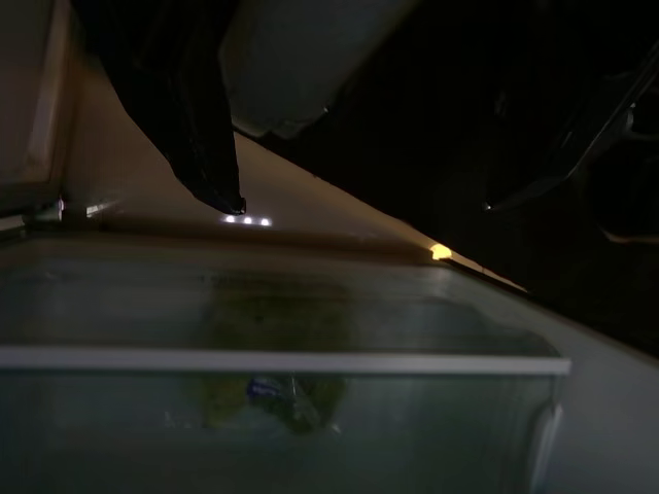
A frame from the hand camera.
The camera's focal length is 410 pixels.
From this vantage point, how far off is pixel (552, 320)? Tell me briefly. Roughly 33.2 centimeters.
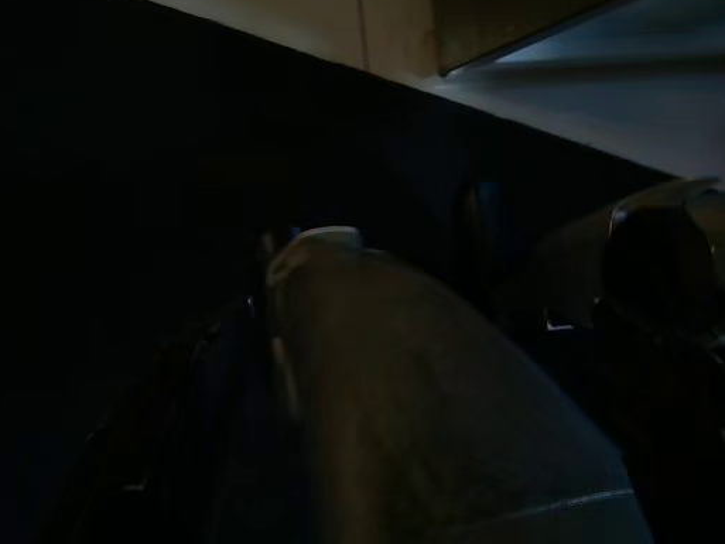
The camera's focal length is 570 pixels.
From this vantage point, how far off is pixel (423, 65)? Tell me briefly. Roughly 59.0 centimeters.
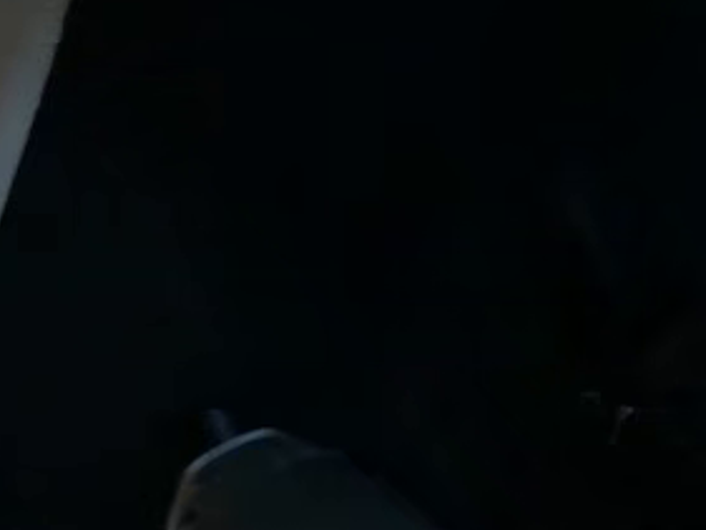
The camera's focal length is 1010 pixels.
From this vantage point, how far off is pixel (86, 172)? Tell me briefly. Roughly 65.0 centimeters.
